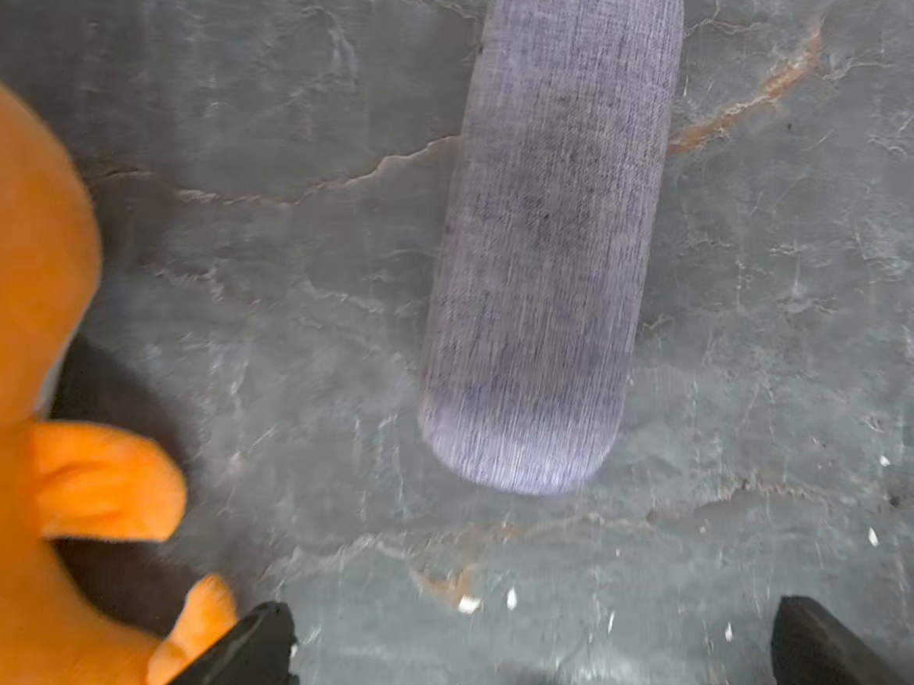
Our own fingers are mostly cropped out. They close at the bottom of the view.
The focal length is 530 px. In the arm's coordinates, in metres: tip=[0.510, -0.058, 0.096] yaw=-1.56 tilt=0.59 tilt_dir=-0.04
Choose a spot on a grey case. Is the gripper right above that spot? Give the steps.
Grey case: pixel (535, 301)
Where the gripper would land: (527, 533)
Gap right in the image ≈ 0.002 m
Gap up in the image ≈ 0.068 m
Image right, in the arm's axes = (cos(yaw), sin(yaw)) = (cos(-1.56), sin(-1.56)) = (0.011, -1.000)
Image up, in the arm's axes = (-sin(yaw), cos(yaw)) = (1.000, 0.011)
Move = gap right · image right + gap up · image up = 0.002 · (0.011, -1.000) + 0.068 · (1.000, 0.011) = (0.068, -0.001) m
New position = tip + move = (0.510, -0.058) + (0.068, -0.001) = (0.578, -0.059) m
Distance to move = √(0.068² + (-0.001)²) = 0.068 m
Lined up (within 0.02 m)? 0.068 ≥ 0.02, so no
